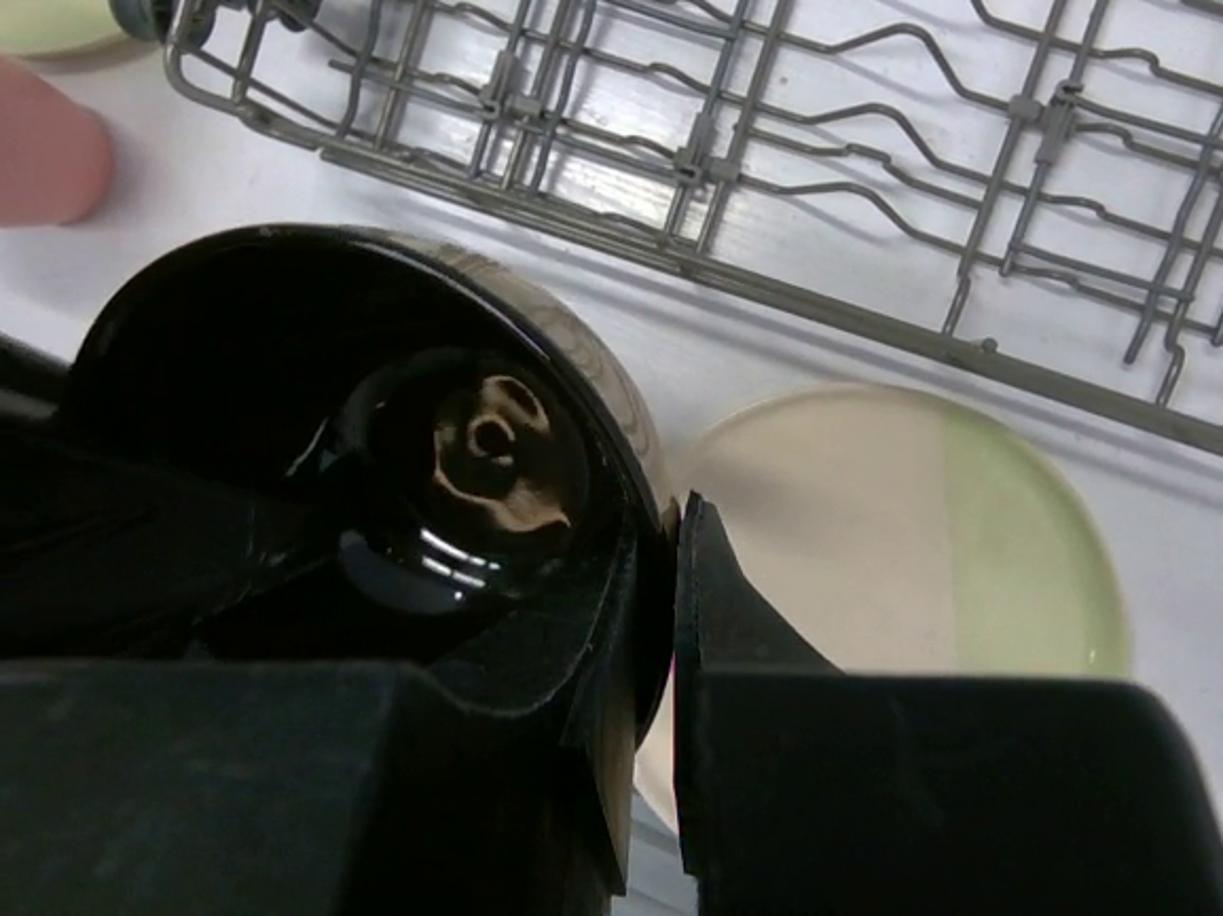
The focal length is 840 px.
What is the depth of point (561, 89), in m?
0.335
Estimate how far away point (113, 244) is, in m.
0.361
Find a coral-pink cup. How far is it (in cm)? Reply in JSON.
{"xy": [53, 142], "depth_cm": 32.3}
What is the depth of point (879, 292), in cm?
33.4
